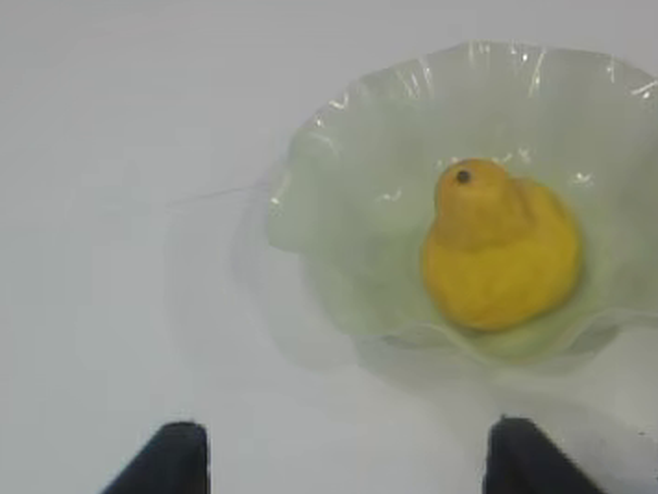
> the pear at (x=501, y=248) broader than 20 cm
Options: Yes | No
No
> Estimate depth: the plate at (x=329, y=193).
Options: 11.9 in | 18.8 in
18.8 in
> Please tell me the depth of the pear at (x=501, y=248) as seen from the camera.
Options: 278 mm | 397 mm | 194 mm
397 mm
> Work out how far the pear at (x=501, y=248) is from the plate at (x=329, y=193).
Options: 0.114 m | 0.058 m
0.114 m
